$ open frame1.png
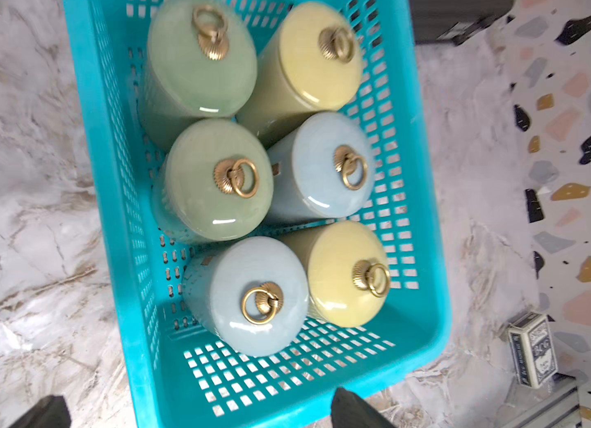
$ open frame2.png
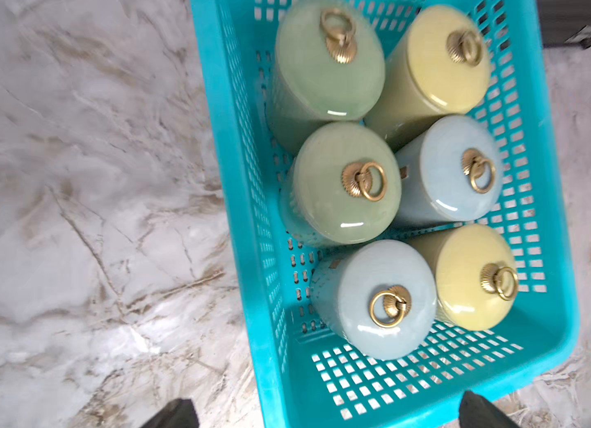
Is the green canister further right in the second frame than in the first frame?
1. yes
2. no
1. yes

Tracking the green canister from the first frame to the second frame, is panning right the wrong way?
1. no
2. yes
1. no

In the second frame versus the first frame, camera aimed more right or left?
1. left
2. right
1. left

